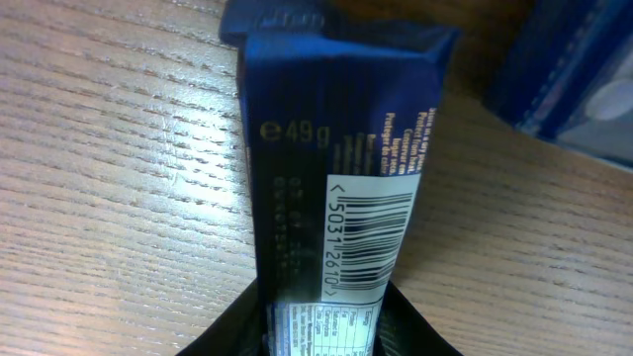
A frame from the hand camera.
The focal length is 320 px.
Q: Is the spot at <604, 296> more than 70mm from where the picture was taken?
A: yes
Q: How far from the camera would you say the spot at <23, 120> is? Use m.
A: From where the picture was taken, the spot at <23, 120> is about 0.073m away.
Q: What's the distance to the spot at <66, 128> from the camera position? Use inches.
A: The distance from the camera to the spot at <66, 128> is 2.9in.
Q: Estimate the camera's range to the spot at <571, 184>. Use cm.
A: The estimated depth of the spot at <571, 184> from the camera is 7.5cm.
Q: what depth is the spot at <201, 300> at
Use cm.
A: The camera sees the spot at <201, 300> at a depth of 10.2cm.
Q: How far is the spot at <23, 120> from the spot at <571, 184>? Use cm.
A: The distance from the spot at <23, 120> to the spot at <571, 184> is 12.9cm.
